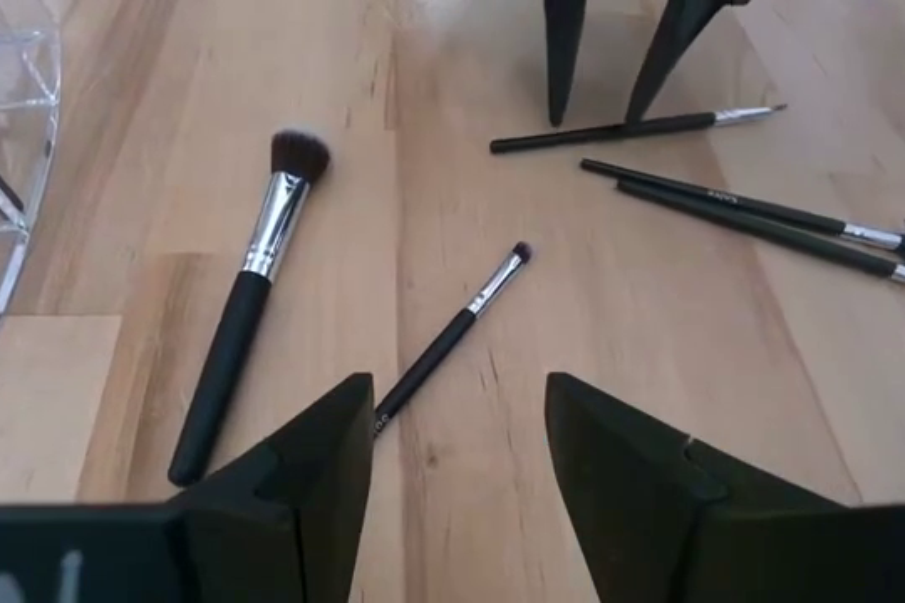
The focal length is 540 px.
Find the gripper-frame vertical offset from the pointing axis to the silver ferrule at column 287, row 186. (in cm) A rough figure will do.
It's 3 cm up.
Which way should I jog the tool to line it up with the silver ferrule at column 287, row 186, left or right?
Left.
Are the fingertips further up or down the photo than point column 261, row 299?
In the photo, the fingertips appear further down.
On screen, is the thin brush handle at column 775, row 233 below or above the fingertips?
The thin brush handle at column 775, row 233 appears above the fingertips in the 2D image.
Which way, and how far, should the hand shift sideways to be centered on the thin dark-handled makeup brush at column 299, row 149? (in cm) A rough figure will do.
My estimate is 5 cm to the left.
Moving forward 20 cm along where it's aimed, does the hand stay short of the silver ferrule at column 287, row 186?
no
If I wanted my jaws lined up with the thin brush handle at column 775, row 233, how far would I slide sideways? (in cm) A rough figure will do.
It's 13 cm to the right.
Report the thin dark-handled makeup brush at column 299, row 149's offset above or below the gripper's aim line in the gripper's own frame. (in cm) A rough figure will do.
It's 4 cm up.
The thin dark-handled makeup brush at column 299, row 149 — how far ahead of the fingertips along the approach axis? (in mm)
I'd say 122 mm.
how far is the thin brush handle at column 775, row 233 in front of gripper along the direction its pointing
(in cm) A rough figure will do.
Around 11 cm forward.
